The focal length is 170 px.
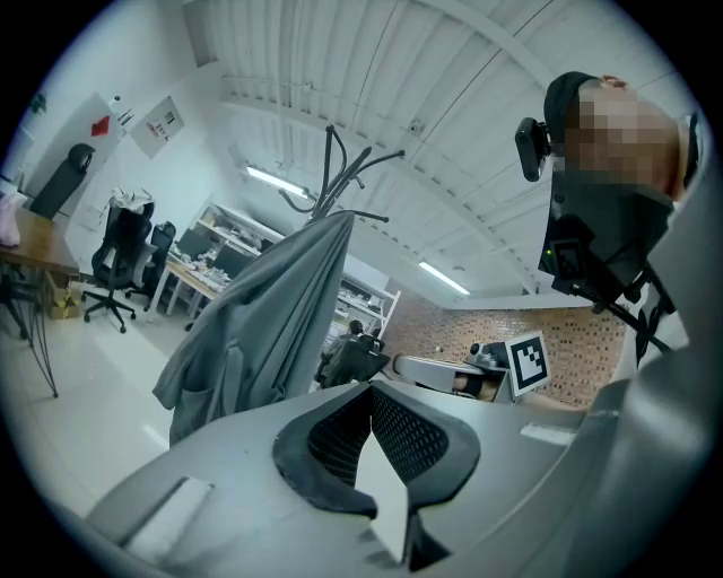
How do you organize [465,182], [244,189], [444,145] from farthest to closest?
[244,189], [465,182], [444,145]

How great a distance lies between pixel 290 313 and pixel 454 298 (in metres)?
4.364

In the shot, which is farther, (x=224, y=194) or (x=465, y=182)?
(x=224, y=194)

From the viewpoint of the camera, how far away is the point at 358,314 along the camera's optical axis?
3182 mm

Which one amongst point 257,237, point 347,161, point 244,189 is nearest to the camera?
point 347,161

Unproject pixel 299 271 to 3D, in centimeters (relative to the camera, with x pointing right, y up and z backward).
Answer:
(-13.0, 3.9, -32.3)

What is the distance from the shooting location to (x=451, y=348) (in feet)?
11.073

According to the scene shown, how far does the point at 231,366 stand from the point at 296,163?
302.6 centimetres

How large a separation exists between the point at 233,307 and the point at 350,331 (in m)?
1.769

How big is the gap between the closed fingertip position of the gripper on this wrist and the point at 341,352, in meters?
1.586

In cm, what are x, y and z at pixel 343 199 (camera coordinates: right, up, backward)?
(-37.0, 155.5, -266.4)

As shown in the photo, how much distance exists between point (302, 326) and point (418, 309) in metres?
5.305

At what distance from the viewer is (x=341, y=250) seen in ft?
1.290

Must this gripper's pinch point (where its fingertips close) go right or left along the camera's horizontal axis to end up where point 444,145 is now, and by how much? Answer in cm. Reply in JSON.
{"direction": "right", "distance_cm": 72.2}

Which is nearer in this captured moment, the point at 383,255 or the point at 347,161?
the point at 347,161

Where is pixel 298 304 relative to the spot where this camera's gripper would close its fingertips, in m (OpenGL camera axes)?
(-0.142, 0.027, -0.216)

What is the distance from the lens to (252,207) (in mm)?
3305

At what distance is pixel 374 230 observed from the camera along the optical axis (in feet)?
10.258

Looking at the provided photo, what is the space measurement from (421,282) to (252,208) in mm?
4346

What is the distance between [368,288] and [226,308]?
114.19 inches

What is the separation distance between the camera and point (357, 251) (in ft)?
11.866

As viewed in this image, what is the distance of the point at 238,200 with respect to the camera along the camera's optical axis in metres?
3.137

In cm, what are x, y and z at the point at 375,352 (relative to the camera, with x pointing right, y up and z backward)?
(9.2, -59.0, -157.7)

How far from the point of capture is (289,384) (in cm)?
32.8

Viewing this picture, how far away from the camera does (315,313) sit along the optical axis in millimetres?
368

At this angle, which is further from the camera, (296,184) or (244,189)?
(244,189)

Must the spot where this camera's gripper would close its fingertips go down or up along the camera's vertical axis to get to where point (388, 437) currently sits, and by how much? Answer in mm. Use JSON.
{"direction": "down", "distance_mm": 31}
